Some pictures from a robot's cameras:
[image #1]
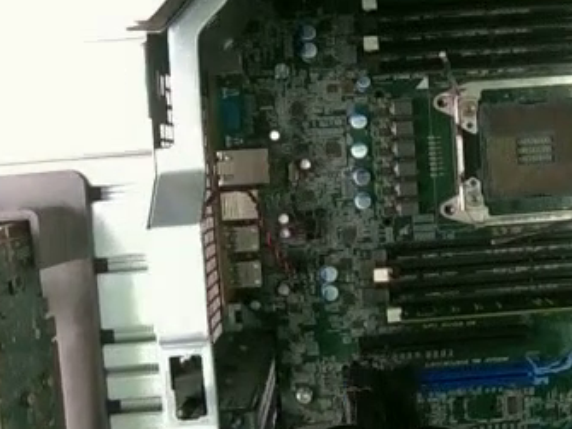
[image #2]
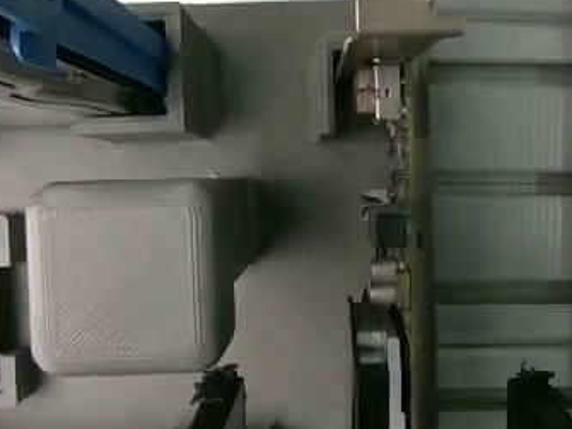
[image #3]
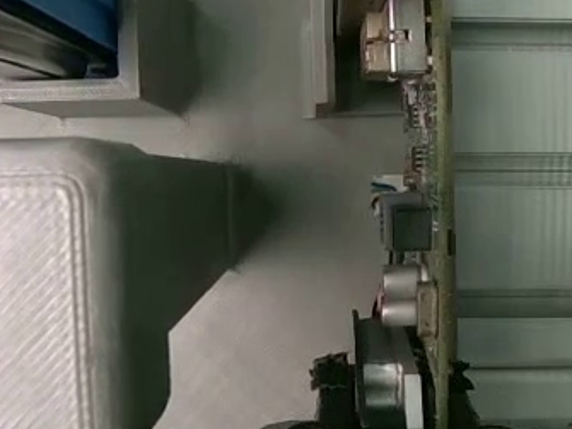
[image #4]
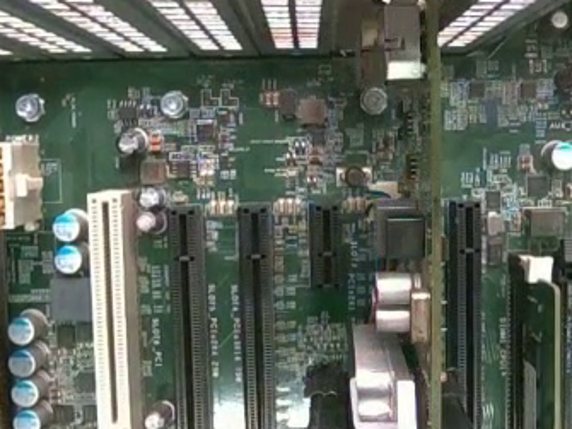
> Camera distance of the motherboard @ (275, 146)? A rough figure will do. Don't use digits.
two hundred millimetres
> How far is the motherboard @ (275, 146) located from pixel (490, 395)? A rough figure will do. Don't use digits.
one hundred millimetres
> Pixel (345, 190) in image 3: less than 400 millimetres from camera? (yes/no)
yes
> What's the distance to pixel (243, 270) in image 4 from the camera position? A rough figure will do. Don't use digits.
two hundred two millimetres
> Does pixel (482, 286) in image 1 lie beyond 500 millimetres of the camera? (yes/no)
no
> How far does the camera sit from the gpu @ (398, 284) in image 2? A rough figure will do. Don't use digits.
one hundred sixty-six millimetres
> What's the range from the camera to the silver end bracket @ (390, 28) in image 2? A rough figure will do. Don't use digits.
one hundred fourteen millimetres
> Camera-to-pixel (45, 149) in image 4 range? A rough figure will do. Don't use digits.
two hundred two millimetres
